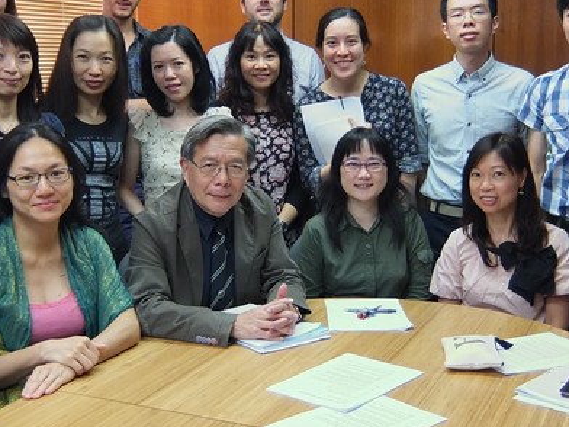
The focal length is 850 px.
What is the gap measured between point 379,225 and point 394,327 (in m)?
0.59

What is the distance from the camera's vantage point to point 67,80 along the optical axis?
286 centimetres

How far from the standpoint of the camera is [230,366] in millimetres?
2080

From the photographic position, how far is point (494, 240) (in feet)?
8.89

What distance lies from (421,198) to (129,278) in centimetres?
161

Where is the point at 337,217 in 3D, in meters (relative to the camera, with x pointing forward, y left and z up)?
(2.88, -0.18, -0.01)

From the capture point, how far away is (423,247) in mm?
2908

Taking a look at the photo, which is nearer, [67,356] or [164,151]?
[67,356]

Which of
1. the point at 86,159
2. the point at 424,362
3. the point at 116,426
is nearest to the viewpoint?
the point at 116,426

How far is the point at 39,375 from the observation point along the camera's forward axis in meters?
1.95

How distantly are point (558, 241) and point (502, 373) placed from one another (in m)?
0.77

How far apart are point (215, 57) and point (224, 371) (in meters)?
2.21

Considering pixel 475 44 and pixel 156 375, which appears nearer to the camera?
pixel 156 375

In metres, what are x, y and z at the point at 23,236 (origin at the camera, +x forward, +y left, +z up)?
(2.19, 0.67, -0.06)

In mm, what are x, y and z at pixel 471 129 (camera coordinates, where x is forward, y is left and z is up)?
(3291, -725, 325)

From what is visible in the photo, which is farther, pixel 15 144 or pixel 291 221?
pixel 291 221

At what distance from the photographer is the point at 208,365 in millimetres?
2094

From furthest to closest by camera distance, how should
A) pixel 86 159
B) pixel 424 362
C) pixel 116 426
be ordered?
pixel 86 159 → pixel 424 362 → pixel 116 426

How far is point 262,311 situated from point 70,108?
109 cm

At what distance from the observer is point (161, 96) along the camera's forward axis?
3114 mm

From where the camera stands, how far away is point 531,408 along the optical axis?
1.82m

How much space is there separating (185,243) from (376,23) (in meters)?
2.40

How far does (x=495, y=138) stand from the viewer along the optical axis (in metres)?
2.65
